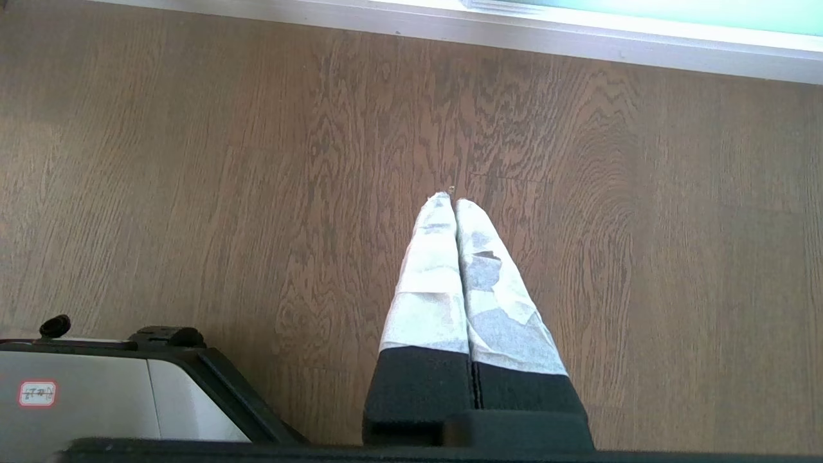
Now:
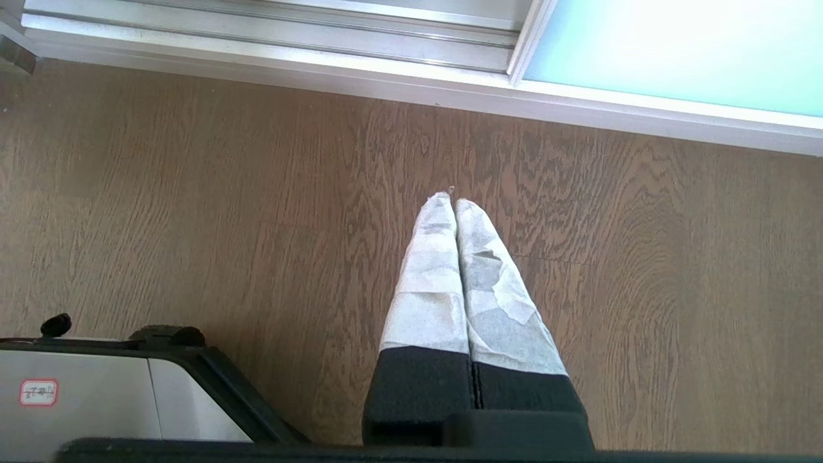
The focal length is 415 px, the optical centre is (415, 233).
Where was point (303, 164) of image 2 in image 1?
[268, 91]
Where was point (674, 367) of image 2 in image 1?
[627, 279]
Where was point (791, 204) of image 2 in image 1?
[741, 124]
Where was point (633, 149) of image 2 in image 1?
[588, 73]
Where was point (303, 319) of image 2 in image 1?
[268, 237]
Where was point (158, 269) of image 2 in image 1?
[129, 191]
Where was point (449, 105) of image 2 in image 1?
[409, 33]
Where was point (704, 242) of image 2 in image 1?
[657, 160]
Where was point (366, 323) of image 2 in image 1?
[330, 239]
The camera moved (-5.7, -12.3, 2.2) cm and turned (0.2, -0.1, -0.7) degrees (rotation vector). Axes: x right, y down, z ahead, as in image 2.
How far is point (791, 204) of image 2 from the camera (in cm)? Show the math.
In image 1: (741, 124)
Lens distortion: small
Without the rotation = (741, 124) rotated by (-0.2, 0.1, 0.7) degrees = (743, 129)
Parallax in y = 129 - 204 = -75 px
Pixels from centre = 129 - 233 = -104 px
Depth = (focal length × move down - pixels from centre × move ahead) / parallax = (415 × (-12.3) - (-104) × 2.2) / (-75) = (-5104.5 - (-228.8)) / (-75) = -4875.7 / (-75) = 65.0 cm
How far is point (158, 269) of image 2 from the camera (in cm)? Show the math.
In image 1: (129, 191)
Lens distortion: small
Without the rotation = (129, 191) rotated by (-0.2, 0.1, 0.7) degrees = (131, 189)
Parallax in y = 189 - 269 = -80 px
Pixels from centre = 189 - 233 = -44 px
Depth = (focal length × move down - pixels from centre × move ahead) / parallax = (415 × (-12.3) - (-44) × 2.2) / (-80) = (-5104.5 - (-96.8)) / (-80) = -5007.7 / (-80) = 62.6 cm
